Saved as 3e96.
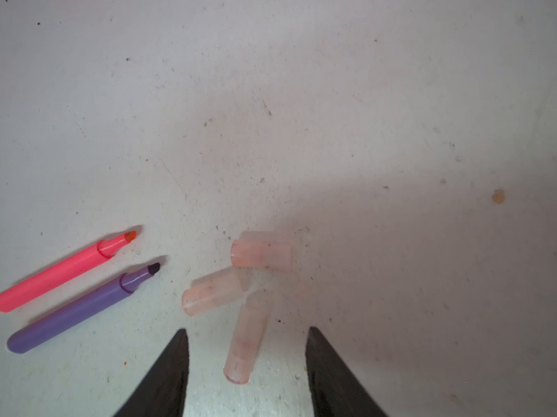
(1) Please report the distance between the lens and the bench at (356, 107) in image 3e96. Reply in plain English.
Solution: Depth: 16.7 cm.
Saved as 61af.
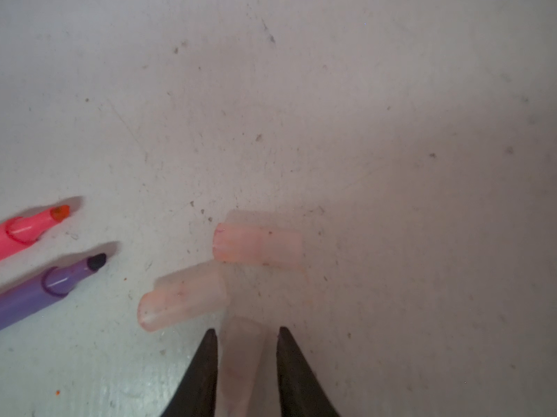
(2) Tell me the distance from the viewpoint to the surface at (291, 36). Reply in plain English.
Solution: Estimated at 11.8 cm.
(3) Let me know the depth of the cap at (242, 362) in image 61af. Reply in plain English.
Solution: Its depth is about 10.0 cm.
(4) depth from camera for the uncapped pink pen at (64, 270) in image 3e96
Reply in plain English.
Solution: Roughly 14.5 cm from the viewpoint.
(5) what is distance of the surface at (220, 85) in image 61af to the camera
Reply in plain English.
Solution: The camera is 11.3 cm from the surface at (220, 85) in image 61af.
